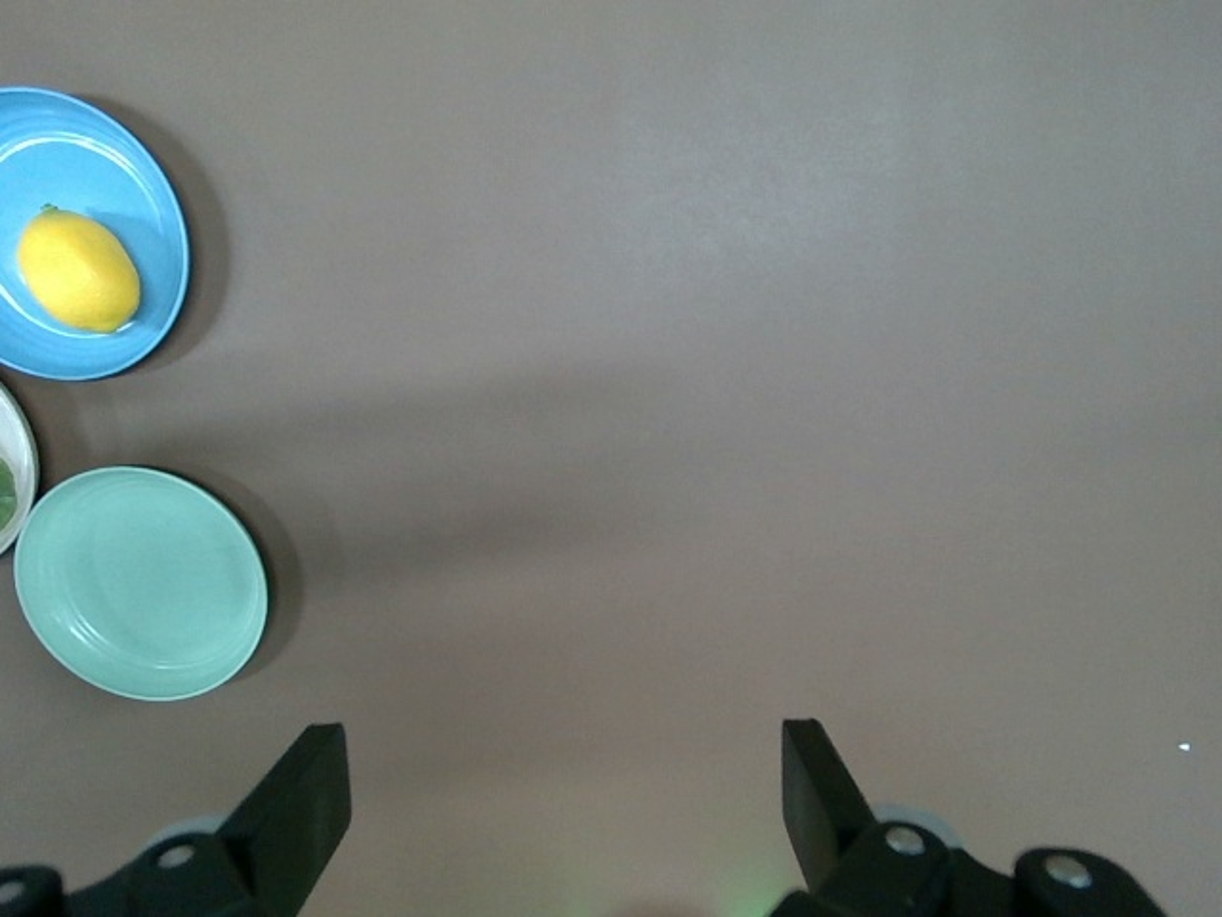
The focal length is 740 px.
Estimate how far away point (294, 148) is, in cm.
52.4
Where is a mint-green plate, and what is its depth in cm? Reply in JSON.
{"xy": [142, 581], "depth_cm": 59.3}
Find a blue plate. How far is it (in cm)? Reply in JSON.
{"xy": [69, 157], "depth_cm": 52.1}
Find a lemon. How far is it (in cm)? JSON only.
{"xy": [79, 268], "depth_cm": 48.6}
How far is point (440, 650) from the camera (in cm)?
61.3
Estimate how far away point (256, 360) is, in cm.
55.9
